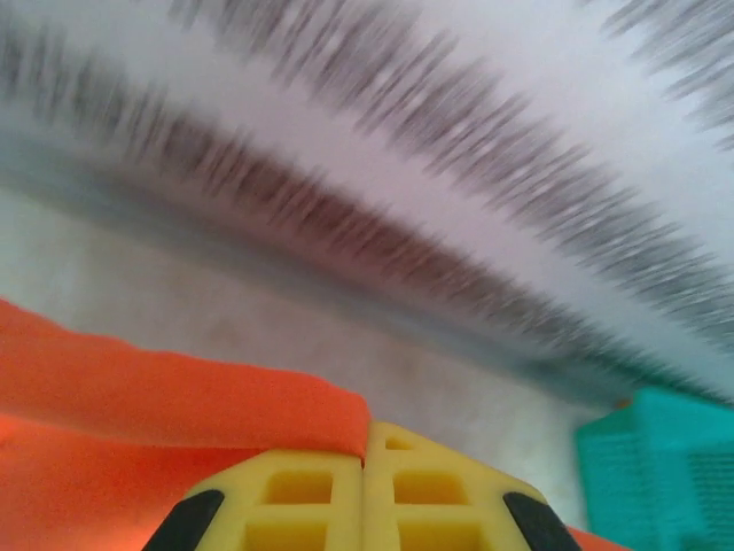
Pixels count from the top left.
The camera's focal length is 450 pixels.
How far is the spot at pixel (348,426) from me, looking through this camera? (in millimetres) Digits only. 83
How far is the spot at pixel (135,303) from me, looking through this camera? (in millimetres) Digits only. 332
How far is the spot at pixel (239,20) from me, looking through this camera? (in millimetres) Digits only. 237
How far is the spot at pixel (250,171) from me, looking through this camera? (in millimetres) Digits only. 342
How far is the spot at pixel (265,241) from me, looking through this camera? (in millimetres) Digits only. 414
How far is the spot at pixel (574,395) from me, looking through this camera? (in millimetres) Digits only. 604
